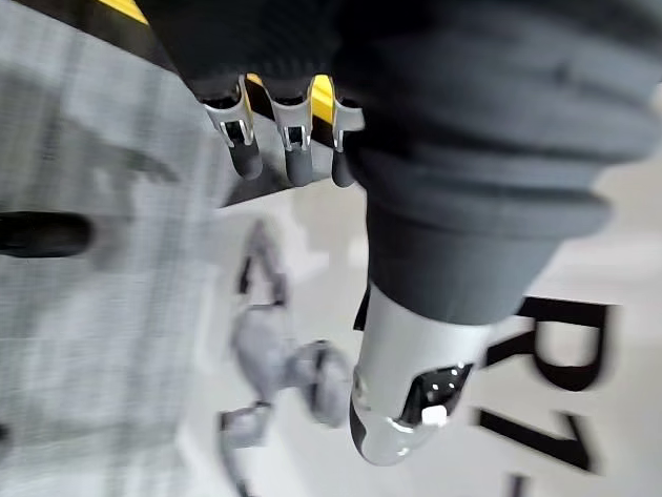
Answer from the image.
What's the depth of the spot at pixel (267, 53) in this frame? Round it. Its depth is about 7 centimetres.
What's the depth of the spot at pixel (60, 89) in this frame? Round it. Its depth is about 48 centimetres.
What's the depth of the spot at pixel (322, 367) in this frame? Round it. Its depth is about 29 centimetres.
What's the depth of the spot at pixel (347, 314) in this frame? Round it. Its depth is about 28 centimetres.
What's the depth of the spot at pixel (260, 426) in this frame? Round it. Its depth is about 34 centimetres.
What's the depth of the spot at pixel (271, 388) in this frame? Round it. Its depth is about 34 centimetres.
